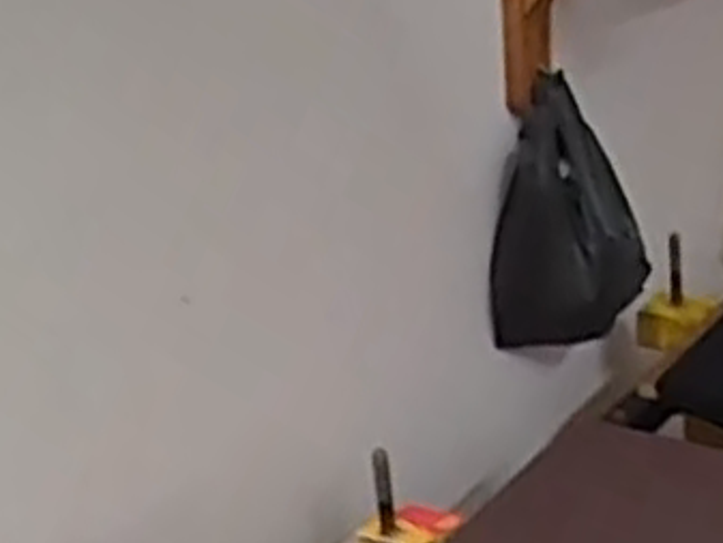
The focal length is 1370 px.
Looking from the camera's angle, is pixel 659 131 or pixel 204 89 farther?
pixel 659 131

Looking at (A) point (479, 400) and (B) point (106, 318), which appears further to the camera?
(A) point (479, 400)

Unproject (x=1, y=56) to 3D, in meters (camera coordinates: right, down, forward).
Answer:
(-0.224, -0.136, 0.901)

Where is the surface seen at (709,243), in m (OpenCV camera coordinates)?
(0.440, -0.035, 1.697)

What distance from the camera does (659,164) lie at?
164.5 centimetres

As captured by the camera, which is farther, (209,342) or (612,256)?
(612,256)

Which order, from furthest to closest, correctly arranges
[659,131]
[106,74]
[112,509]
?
[659,131]
[112,509]
[106,74]

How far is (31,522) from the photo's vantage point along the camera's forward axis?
102.1cm

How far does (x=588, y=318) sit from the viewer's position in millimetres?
1281

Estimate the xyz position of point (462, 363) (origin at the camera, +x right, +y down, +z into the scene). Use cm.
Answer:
(9.6, 8.7, 129.4)

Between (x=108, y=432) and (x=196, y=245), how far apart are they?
15.1 centimetres

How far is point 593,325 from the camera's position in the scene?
4.193ft

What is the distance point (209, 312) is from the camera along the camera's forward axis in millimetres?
1061

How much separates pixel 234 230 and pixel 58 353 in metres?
0.153

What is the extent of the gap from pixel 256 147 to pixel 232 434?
233 millimetres

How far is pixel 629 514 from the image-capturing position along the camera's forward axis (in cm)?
100.0

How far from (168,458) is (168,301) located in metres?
0.127

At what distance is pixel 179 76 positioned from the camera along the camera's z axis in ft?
3.165

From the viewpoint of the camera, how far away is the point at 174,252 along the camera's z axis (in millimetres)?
1029

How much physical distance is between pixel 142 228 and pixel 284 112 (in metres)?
0.134

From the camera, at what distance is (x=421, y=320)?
1225 millimetres

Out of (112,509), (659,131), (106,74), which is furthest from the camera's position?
(659,131)

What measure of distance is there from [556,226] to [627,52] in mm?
426
